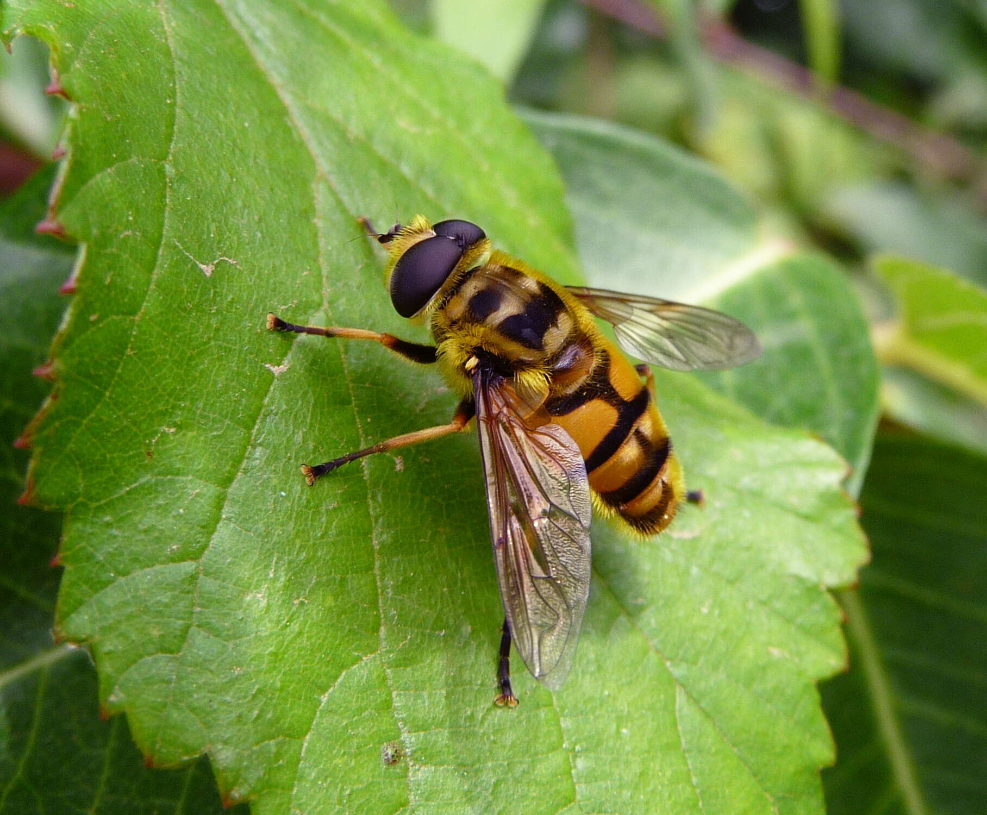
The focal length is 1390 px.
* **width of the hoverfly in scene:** 0.6 in
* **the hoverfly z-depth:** 1.7 in
